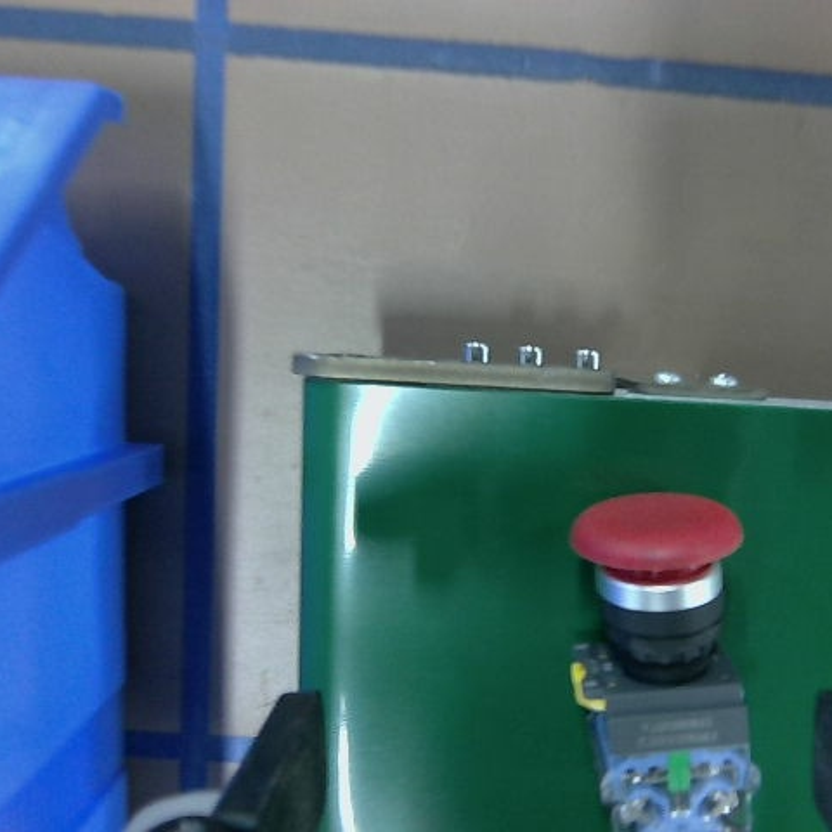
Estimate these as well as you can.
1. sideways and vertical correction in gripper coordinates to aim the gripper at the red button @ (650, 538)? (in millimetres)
21 mm right, 23 mm up.
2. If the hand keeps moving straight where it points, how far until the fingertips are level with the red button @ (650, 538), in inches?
Roughly 1.7 in.
